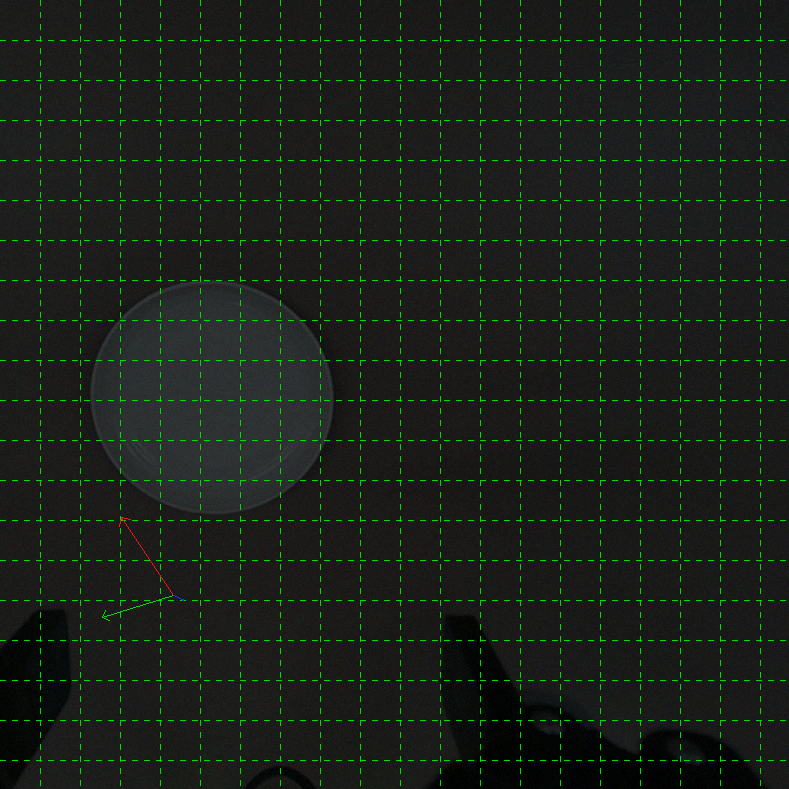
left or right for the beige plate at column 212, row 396 Left.
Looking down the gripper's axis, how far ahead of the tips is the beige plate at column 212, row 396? Around 0.384 metres.
